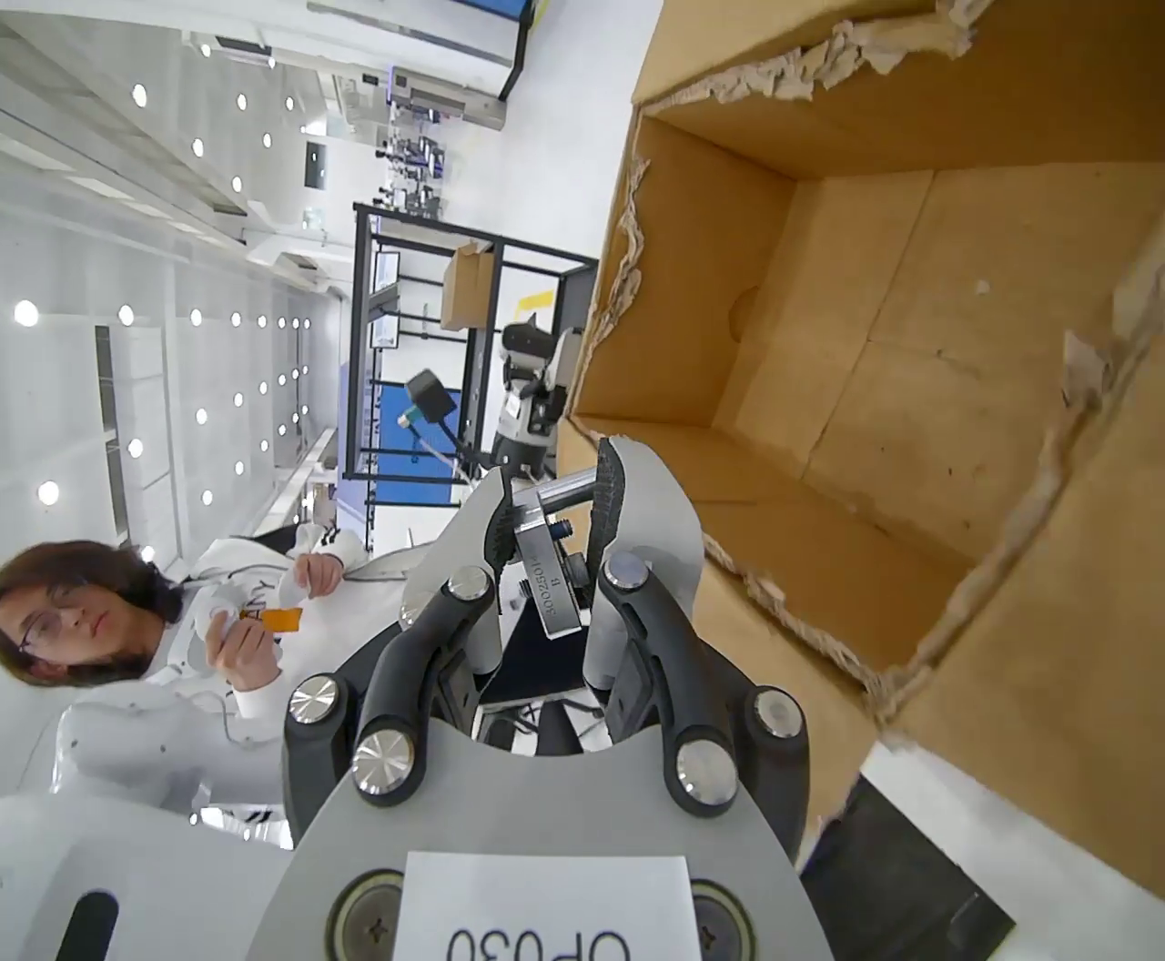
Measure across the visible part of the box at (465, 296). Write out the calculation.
Actual size ≈ 24.2 cm
Opposite edges: (463, 329), (470, 244)
Size in the image = √((470 − 463)² + (329 − 244)²) = 85 px
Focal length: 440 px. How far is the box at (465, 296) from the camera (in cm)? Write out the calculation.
Depth = focal length × actual size / size in the image = 440 × 24.2 / 85 = 125.3 cm
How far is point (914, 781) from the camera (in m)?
0.25
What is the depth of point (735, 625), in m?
0.20
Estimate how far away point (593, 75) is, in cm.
237.9
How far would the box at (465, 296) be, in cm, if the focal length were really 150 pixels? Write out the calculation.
Depth = focal length × actual size / size in the image = 150 × 24.2 / 85 = 42.7 cm
